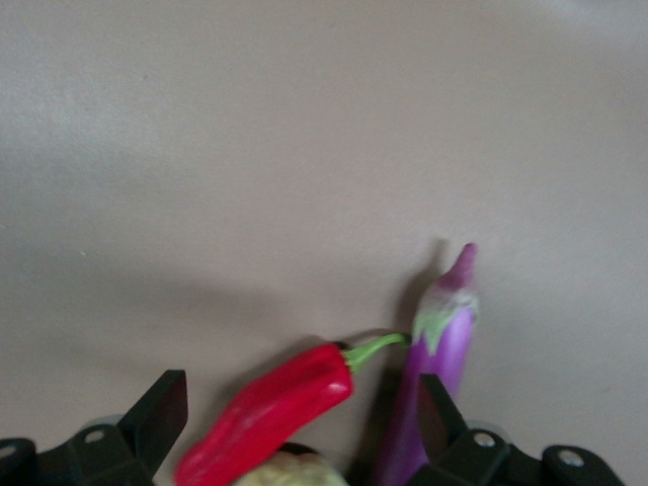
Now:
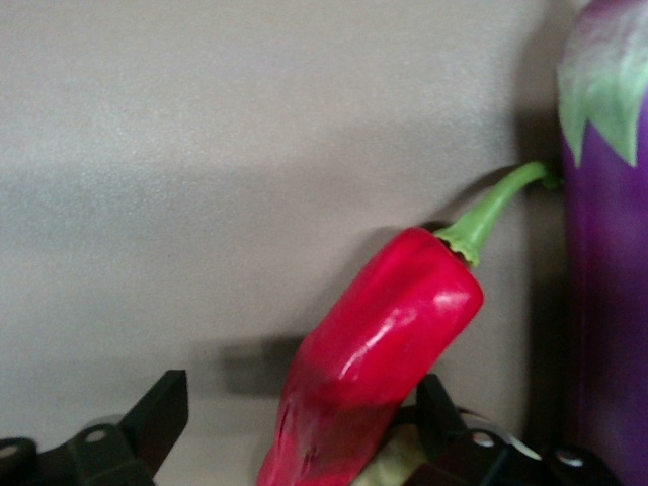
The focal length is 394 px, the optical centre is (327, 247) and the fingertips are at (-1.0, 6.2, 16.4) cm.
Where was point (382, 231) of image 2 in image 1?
[312, 337]
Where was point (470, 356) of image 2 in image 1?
[332, 420]
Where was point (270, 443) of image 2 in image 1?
[203, 435]
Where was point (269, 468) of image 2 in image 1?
[199, 449]
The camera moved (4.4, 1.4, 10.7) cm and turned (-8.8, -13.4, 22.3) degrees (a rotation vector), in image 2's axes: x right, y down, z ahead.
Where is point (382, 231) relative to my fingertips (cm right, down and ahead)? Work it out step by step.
Same point in image 1: (312, 337)
Lens distortion: small
Without the rotation = (312, 337) rotated by (8.8, 13.4, -22.3) degrees = (426, 259)
Parallax in x = 426 - 382 = 44 px
Pixels from centre = 426 - 327 = 99 px
Depth = (focal length · move right - pixels from centre · move ahead) / parallax = (394 · 4.4 - 99 · 10.7) / 44 = (1733.6 - 1059.3) / 44 = 674.3 / 44 = 15.3 cm
Right of the camera = (x - centre x) · depth / focal length = (382 - 327) · 15.3 / 394 = 2.1 cm
Down from the camera = (y - centre y) · depth / focal length = (231 - 247) · 15.3 / 394 = -0.6 cm
Offset = (right, down, depth) - fingertips = (2.1, -0.6, 15.3) - (-1.0, 6.2, 16.4) = (3.1, -6.8, -1.1) cm
If I closed now, would that point be between the fingertips? no
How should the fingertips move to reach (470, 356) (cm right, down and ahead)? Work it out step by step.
Same point in image 1: (332, 420)
Lens distortion: small, but the point shifts too little to triangulate reliably
Depth ≈ 15.4 cm
Right of the camera = (x - centre x) · depth / focal length = (470 - 327) · 15.4 / 394 = 5.6 cm
Down from the camera = (y - centre y) · depth / focal length = (356 - 247) · 15.4 / 394 = 4.3 cm
Offset = (right, down, depth) - fingertips = (5.6, 4.3, 15.4) - (-1.0, 6.2, 16.4) = (6.6, -1.9, -1.0) cm
If I closed now, would that point be between the fingertips? no
